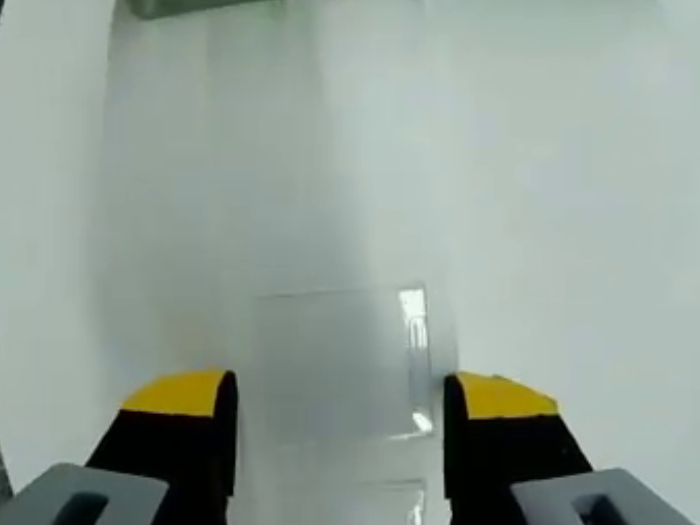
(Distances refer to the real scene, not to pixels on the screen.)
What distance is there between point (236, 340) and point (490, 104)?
0.110 m

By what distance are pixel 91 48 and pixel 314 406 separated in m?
0.148

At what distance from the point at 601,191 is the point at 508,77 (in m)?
0.052

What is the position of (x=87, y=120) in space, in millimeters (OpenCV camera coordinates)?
(-93, -46, 128)

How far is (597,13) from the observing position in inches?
5.37

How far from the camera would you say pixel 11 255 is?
0.125m

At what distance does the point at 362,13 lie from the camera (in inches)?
5.22

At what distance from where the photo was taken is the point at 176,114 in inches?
5.09

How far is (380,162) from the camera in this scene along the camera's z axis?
13.1 centimetres

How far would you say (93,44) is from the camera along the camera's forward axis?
0.423 ft

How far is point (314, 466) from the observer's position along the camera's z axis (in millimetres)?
127

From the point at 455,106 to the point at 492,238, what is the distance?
0.044 m

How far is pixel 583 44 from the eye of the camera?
0.444ft

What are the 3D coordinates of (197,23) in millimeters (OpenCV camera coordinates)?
(-54, -82, 130)

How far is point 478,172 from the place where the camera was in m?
0.132

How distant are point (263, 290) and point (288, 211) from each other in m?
0.025

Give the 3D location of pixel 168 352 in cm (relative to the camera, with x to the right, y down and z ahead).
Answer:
(-5.6, 3.0, 12.7)

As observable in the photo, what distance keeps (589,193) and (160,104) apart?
0.490 feet
